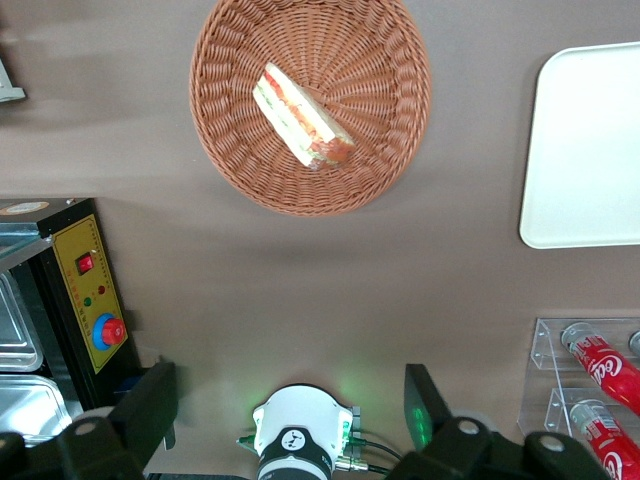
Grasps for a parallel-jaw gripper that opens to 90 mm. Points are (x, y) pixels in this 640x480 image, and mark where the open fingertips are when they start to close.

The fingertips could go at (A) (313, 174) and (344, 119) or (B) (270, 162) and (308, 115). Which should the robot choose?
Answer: A

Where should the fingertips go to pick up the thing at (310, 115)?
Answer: [[282, 150], [323, 103]]

